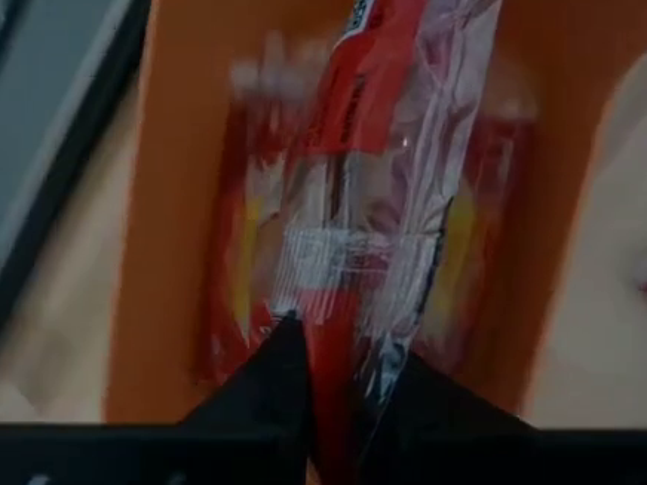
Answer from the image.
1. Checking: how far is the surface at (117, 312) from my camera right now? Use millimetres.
190 mm
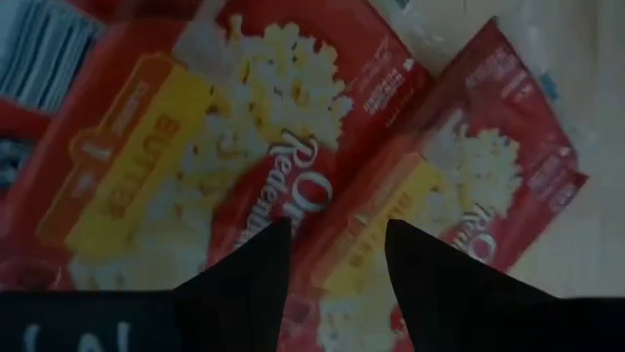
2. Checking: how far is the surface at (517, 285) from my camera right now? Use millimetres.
62 mm
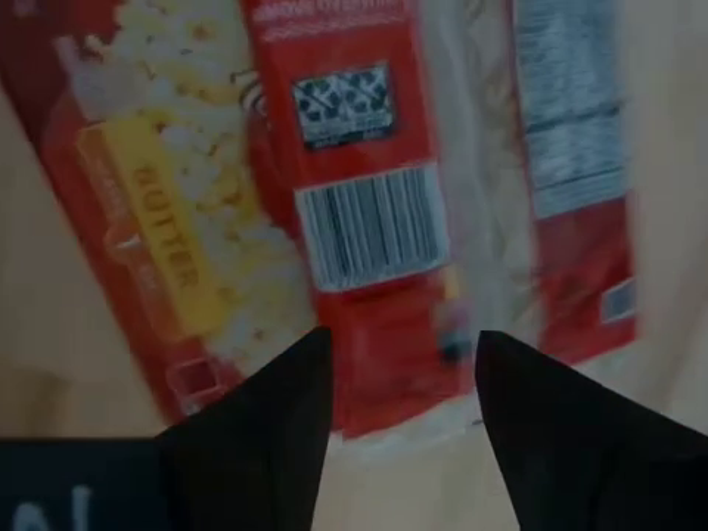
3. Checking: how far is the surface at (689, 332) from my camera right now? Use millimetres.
156 mm
